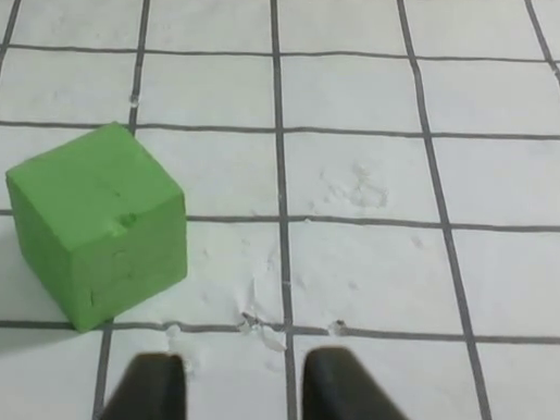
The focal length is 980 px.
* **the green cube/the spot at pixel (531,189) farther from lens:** The spot at pixel (531,189)
